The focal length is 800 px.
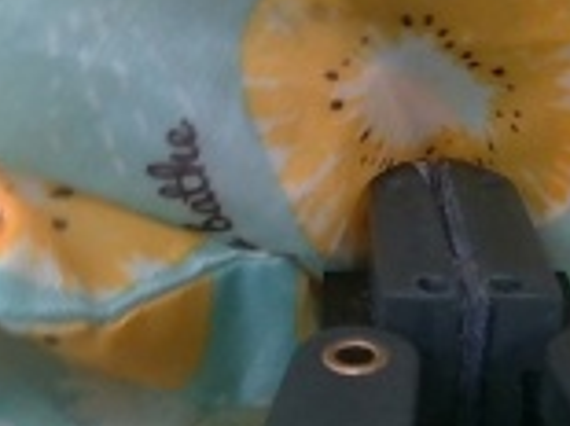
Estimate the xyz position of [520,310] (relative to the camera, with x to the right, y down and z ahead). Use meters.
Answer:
(0.024, 0.010, 0.078)

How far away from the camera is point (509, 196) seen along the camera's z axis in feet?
0.311

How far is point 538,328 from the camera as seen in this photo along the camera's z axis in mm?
79

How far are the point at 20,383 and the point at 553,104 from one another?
0.079 meters

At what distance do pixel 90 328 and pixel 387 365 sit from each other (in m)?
0.045

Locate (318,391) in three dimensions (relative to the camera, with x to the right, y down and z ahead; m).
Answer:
(0.003, 0.015, 0.068)

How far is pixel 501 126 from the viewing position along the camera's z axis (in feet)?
0.322

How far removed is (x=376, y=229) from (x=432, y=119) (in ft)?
0.060

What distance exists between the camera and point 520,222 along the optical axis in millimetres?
90

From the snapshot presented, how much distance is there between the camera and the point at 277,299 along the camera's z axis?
0.352 feet

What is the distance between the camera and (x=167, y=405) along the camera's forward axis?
0.105 meters

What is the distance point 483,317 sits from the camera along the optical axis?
7.9cm

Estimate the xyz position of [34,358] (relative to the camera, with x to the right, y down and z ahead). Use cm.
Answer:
(-3.0, 1.8, 10.1)

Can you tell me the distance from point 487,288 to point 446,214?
16 millimetres

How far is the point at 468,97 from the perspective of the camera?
97mm

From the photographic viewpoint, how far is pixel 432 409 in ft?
0.263
